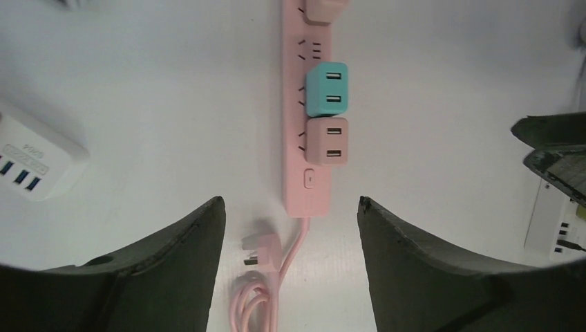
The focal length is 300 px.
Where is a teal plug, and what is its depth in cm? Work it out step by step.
Position in the image: (326, 79)
Endpoints: (326, 62), (326, 115)
Span in pixels = 115 - 62 = 53 px
Real span ~ 4.1 cm
Distance = focal length * real span / span in pixels = 300 * 4.1 / 53 = 23.2 cm
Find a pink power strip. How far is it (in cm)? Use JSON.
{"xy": [306, 37], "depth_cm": 27.2}
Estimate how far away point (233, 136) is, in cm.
29.6
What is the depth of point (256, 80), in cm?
29.4
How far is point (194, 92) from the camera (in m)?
0.284
